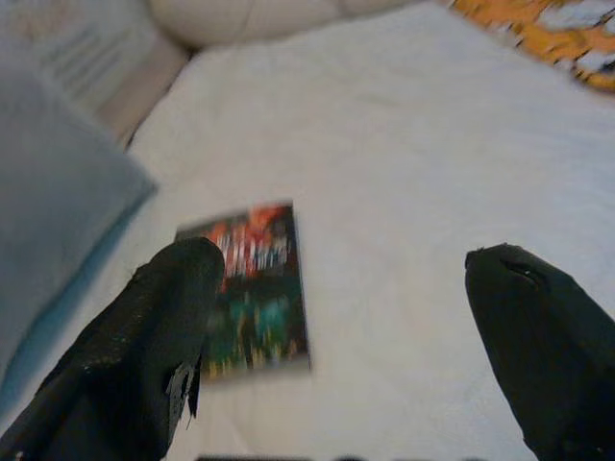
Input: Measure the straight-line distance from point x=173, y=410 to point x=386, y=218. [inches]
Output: Around 13.9 inches.
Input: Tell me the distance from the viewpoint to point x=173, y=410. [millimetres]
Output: 73 millimetres from the camera.
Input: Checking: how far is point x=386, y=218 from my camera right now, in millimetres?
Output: 407 millimetres or so.
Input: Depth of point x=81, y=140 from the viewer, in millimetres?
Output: Looks like 454 millimetres.
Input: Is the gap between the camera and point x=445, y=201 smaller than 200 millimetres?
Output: Nope
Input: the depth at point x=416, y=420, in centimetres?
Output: About 26.2 centimetres from the camera.
